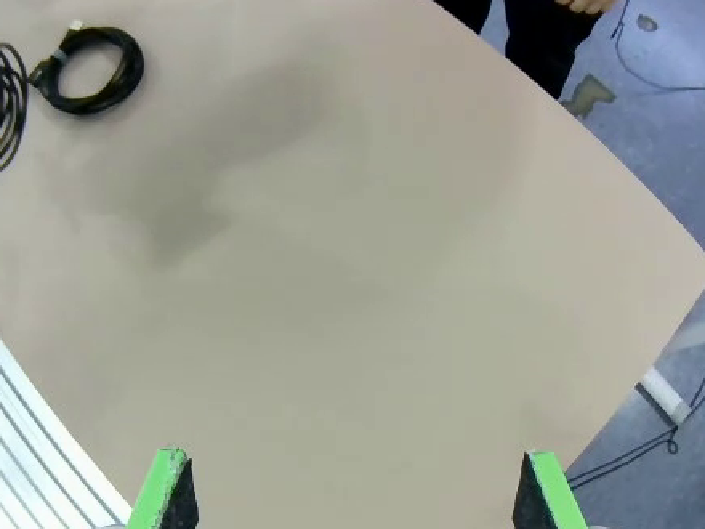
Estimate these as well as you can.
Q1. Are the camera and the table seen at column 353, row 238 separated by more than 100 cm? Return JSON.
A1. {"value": false}

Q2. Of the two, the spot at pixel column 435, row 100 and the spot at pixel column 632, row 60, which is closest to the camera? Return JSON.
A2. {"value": "spot at pixel column 435, row 100"}

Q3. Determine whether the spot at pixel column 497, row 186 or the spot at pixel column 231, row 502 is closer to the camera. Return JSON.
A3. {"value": "spot at pixel column 231, row 502"}

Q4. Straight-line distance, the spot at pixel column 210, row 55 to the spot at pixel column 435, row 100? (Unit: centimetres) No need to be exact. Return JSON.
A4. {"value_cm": 25}

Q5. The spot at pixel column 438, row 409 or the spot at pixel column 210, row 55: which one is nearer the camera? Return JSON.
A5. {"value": "spot at pixel column 438, row 409"}

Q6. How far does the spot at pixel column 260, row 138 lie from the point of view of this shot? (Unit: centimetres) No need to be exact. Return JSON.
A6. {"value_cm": 57}

